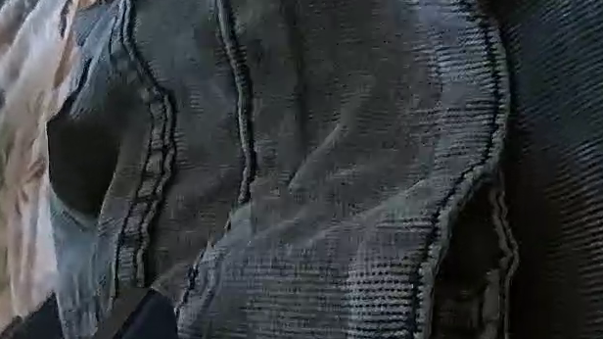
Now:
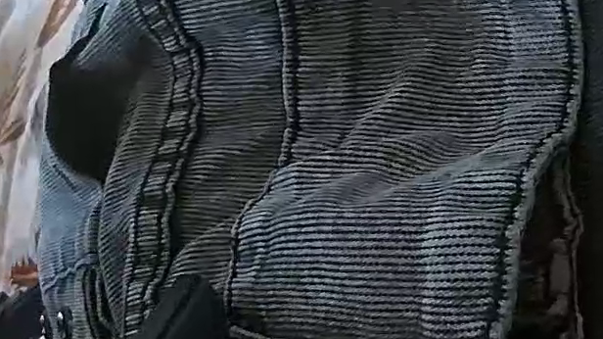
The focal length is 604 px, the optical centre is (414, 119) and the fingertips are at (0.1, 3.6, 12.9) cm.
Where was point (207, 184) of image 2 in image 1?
[178, 223]
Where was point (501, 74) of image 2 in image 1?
[435, 107]
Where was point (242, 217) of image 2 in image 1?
[203, 254]
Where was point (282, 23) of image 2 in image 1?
[235, 72]
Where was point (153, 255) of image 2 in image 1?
[129, 289]
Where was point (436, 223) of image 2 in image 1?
[359, 261]
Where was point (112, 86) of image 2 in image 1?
[100, 134]
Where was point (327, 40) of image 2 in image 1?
[276, 85]
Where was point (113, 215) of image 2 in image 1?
[103, 252]
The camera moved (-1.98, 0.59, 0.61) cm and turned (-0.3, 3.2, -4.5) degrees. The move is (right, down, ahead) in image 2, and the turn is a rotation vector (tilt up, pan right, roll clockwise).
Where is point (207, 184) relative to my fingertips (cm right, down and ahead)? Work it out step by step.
Match in image 1: (178, 223)
Lens distortion: too large to triangulate
Depth by eye ≈ 12.7 cm
Right of the camera ≈ -4.6 cm
Down from the camera ≈ 1.4 cm
Offset = (right, down, depth) - fingertips = (-4.6, 1.4, 12.7) - (0.1, 3.6, 12.9) = (-4.7, -2.2, -0.2) cm
Between the fingers? no
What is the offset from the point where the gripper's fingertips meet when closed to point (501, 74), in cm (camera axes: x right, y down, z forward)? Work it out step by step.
Match in image 1: (435, 107)
Lens distortion: small
Without the rotation = (435, 107) rotated by (0.3, -3.2, 4.5) degrees = (402, 104)
Disparity in x = 402 - 501 = -99 px
Pixels from centre = 402 - 414 = -12 px
Depth = (focal length × move right - pixels from centre × move ahead) / disparity = (604 × (-1.98) - (-12) × 0.61) / (-99) = (-1195.92 - (-7.32)) / (-99) = -1188.6 / (-99) = 12.0 cm
Right of the camera = (x - centre x) × depth / focal length = (501 - 414) × 12.0 / 604 = 1.7 cm
Down from the camera = (y - centre y) × depth / focal length = (74 - 119) × 12.0 / 604 = -0.9 cm
Offset = (right, down, depth) - fingertips = (1.7, -0.9, 12.0) - (0.1, 3.6, 12.9) = (1.6, -4.5, -0.9) cm
Between the fingers? no
